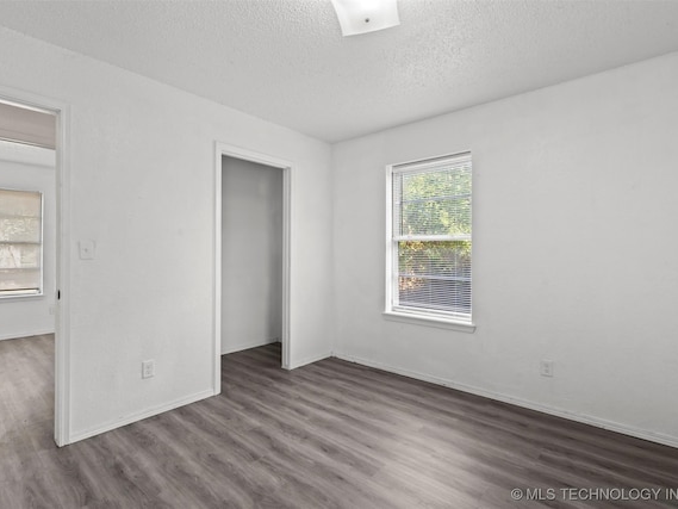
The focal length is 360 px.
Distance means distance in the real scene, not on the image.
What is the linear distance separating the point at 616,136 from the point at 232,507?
11.0ft

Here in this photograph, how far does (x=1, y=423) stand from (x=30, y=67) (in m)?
2.48

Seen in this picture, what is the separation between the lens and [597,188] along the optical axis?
257 centimetres

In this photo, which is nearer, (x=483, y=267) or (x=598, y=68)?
(x=598, y=68)

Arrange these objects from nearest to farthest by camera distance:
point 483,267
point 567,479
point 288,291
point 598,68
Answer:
point 567,479 → point 598,68 → point 483,267 → point 288,291

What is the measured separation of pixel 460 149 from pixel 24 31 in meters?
3.24

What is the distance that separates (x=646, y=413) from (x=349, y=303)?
2733 millimetres

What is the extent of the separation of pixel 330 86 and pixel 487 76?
1201mm

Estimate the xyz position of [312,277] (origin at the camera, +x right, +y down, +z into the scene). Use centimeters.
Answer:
(-30, 26, 417)

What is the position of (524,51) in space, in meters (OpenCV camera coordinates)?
(1.22, -1.33, 2.31)

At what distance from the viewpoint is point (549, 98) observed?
2.78 meters

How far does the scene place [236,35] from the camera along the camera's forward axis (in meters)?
2.20

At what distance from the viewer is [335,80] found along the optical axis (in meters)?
2.75

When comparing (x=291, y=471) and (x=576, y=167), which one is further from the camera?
(x=576, y=167)

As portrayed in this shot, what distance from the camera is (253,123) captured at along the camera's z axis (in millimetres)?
3509

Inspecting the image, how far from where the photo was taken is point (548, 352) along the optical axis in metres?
2.80

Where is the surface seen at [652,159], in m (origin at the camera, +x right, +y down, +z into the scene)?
(2.13, -0.65, 2.37)

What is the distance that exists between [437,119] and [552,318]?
6.77 feet

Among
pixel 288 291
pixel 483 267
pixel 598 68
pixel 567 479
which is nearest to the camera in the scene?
pixel 567 479

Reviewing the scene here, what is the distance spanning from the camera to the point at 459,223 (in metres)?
3.36

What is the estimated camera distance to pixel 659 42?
218 centimetres

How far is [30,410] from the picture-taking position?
2.88m
